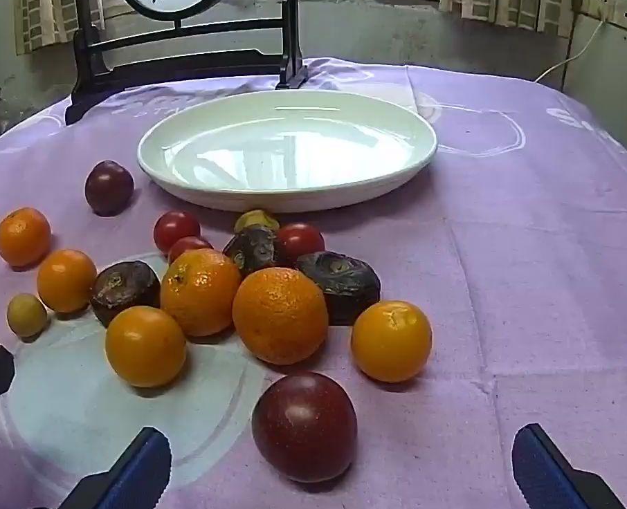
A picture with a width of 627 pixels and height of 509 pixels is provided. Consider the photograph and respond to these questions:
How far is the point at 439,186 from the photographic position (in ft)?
1.09

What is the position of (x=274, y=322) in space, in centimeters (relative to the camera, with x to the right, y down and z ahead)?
(-1.6, 2.8, 17.6)

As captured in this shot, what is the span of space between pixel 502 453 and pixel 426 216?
18.3 cm

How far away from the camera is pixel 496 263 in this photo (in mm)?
249

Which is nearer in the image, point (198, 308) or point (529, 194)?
point (198, 308)

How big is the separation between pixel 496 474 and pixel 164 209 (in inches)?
11.20

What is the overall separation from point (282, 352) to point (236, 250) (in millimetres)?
75

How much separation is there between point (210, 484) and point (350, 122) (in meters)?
0.37

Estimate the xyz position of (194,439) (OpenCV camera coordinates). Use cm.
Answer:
(-5.1, 7.6, 16.2)

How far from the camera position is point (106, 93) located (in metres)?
0.65

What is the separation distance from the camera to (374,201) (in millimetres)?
315

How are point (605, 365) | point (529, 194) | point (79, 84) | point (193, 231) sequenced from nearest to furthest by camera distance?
point (605, 365), point (193, 231), point (529, 194), point (79, 84)

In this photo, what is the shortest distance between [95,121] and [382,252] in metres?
0.47

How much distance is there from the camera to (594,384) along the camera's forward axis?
168 mm

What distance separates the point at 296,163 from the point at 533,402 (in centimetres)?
26.7

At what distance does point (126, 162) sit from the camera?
0.40 m

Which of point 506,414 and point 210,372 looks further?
point 210,372

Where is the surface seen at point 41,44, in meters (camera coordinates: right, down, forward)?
(-0.790, -0.637, 0.947)

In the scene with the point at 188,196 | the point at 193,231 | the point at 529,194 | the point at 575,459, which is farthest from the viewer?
the point at 529,194

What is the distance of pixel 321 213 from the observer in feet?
0.99

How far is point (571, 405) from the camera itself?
0.16 meters

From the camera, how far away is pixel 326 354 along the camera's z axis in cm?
19.7

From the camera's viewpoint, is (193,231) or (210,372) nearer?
(210,372)
